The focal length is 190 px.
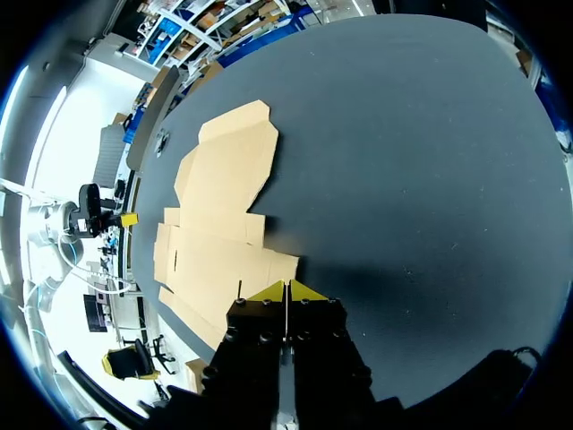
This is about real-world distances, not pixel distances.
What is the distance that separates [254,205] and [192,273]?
0.175m

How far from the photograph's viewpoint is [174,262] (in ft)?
1.065

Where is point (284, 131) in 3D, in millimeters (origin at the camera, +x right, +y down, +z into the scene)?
(-5, -109, 229)

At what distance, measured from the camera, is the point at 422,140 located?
13.8 centimetres

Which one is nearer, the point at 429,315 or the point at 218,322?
the point at 429,315

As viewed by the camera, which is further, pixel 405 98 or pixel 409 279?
pixel 405 98

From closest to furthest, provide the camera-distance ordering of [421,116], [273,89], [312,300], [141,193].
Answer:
1. [312,300]
2. [421,116]
3. [273,89]
4. [141,193]

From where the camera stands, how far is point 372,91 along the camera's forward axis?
172mm

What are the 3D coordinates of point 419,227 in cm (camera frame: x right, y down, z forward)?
(11.1, 1.0, 13.2)

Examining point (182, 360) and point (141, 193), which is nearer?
point (141, 193)

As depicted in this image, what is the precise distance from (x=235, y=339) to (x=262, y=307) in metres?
0.019

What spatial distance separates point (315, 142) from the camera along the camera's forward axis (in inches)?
7.91

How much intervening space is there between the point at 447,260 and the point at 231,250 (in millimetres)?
243

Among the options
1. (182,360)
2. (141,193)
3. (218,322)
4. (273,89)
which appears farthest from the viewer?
(182,360)

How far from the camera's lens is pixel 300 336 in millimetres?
62

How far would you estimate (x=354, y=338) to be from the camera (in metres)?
0.140

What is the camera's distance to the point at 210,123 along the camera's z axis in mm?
321

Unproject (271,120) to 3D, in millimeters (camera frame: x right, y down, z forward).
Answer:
(-24, -135, 245)

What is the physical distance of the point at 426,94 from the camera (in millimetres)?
135

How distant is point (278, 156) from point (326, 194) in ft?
0.271

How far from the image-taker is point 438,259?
11.7 centimetres

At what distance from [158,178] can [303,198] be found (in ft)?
1.677

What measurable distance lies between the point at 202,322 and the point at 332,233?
0.251 meters
